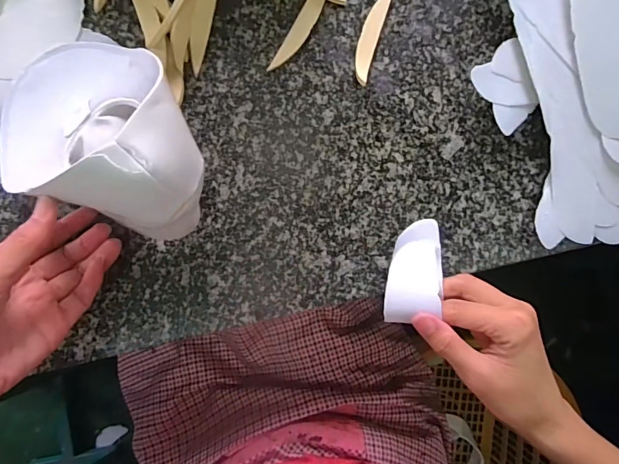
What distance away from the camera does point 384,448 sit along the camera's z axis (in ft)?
1.47

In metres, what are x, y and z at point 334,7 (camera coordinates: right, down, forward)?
(0.021, -0.181, 0.337)

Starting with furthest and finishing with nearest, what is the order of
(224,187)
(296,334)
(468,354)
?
(296,334) > (224,187) > (468,354)

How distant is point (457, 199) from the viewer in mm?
344

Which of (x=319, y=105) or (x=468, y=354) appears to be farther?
(x=319, y=105)

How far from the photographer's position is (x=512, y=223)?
13.60 inches

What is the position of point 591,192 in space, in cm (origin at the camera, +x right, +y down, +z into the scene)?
(22.4, -3.2, 33.2)

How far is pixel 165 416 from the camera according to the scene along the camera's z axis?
493 mm

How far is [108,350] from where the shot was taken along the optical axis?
0.34 m

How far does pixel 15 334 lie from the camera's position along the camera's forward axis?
26.8 cm

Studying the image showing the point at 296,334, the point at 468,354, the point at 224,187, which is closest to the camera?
the point at 468,354

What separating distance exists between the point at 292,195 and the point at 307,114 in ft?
0.22

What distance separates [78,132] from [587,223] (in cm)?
39.9

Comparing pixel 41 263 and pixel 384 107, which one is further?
pixel 384 107

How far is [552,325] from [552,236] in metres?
1.01

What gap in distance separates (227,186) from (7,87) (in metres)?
0.18

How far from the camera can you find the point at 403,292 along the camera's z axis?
319 millimetres

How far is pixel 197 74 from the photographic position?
1.098 feet

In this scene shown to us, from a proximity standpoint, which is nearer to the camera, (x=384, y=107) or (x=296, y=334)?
(x=384, y=107)

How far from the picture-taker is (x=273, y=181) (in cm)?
34.0

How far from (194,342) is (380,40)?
38.3cm

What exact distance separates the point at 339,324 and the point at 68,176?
0.33 m

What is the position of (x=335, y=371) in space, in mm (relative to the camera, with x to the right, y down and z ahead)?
(30, 154, 473)
